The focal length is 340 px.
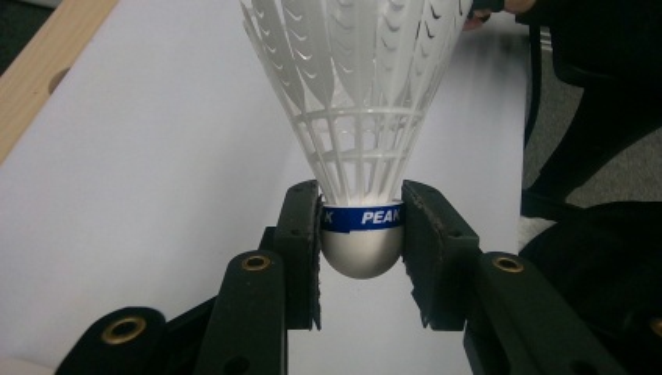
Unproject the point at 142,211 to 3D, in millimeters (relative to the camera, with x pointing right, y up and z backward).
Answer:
(-182, -23, -326)

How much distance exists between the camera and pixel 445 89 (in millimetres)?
369

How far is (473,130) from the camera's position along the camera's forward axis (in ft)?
1.146

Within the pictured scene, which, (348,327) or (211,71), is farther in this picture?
(211,71)

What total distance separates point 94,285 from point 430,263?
329 millimetres

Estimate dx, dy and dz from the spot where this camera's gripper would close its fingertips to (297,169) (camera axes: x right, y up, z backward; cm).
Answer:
(-4.3, 2.6, -22.4)

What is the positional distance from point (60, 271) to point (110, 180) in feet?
0.305

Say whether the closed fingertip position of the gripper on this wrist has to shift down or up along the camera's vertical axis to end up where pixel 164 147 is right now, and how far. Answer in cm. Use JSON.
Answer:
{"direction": "up", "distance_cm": 4.9}

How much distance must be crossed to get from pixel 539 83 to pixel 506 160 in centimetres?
15.2

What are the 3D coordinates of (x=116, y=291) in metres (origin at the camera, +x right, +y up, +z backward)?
(-0.190, -0.092, -0.297)

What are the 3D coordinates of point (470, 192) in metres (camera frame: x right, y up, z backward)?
(0.134, -0.005, -0.324)

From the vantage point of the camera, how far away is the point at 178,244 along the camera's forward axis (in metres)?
0.313

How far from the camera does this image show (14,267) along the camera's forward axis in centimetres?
30.8

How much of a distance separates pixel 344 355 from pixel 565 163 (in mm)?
415

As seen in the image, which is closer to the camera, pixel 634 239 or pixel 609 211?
pixel 634 239

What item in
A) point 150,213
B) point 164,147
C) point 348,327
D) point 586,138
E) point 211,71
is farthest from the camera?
point 586,138

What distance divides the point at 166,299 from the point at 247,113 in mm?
199

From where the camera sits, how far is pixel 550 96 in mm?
1156

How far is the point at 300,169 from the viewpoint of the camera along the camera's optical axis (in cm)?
33.8

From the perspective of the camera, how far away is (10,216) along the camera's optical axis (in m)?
0.327

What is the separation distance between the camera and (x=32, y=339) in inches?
11.17

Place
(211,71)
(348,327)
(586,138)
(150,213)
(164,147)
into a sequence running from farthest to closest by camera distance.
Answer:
(586,138), (211,71), (164,147), (150,213), (348,327)

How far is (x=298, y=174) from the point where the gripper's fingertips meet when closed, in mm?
227

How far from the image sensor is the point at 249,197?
0.328 metres

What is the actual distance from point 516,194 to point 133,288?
362 mm

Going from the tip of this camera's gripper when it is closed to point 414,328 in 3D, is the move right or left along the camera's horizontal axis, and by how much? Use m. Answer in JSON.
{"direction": "right", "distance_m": 0.059}
